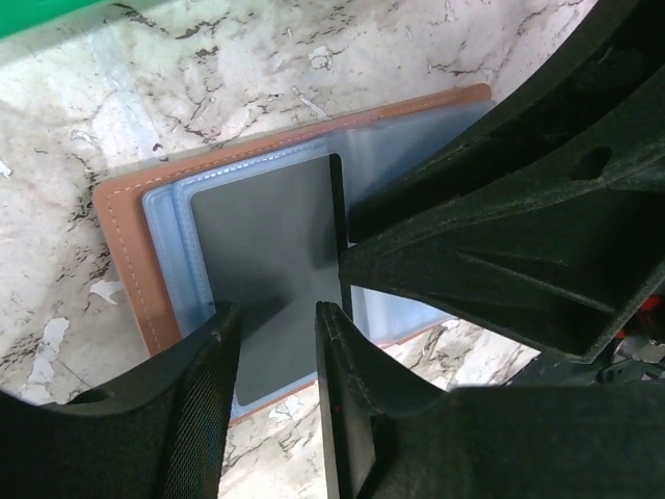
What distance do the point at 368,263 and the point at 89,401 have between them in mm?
97

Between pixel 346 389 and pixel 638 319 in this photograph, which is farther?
pixel 638 319

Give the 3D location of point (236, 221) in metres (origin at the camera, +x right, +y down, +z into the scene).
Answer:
(-0.030, -0.009, 0.141)

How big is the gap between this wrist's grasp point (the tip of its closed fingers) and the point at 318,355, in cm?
2.1

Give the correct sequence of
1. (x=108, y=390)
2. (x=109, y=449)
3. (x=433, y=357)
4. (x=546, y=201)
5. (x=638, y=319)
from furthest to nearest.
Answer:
(x=433, y=357) → (x=638, y=319) → (x=546, y=201) → (x=108, y=390) → (x=109, y=449)

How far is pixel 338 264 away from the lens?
0.155 meters

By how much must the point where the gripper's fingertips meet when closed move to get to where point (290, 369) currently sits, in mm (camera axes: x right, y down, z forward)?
(2, 26, 25)

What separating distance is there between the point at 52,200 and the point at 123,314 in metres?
0.041

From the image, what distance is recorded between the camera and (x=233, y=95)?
0.137m

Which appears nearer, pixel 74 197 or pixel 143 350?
pixel 74 197

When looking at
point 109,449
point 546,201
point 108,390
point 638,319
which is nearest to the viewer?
point 109,449

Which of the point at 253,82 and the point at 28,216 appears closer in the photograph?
the point at 28,216

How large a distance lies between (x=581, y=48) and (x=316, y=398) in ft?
0.521

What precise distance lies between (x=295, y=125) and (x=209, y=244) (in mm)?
50

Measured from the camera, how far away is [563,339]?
0.142m

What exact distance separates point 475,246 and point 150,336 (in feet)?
0.341

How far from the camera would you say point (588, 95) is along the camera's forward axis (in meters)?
0.129

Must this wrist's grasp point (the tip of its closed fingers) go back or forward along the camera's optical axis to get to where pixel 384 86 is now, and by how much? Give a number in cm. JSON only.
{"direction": "forward", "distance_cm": 1.8}

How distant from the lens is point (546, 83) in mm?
133

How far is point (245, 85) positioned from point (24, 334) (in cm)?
9.9

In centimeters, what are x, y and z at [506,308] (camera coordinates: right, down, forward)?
(5.5, 1.9, 14.7)

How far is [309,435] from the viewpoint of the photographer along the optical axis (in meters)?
0.204

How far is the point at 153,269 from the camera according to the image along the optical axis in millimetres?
132

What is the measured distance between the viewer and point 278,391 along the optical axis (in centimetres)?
17.4

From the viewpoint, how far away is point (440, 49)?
0.574 feet

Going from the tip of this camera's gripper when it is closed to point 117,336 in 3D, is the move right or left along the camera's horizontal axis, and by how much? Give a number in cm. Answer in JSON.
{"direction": "left", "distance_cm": 5.1}

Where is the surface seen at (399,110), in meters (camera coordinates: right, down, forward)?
(0.025, -0.052, 0.171)
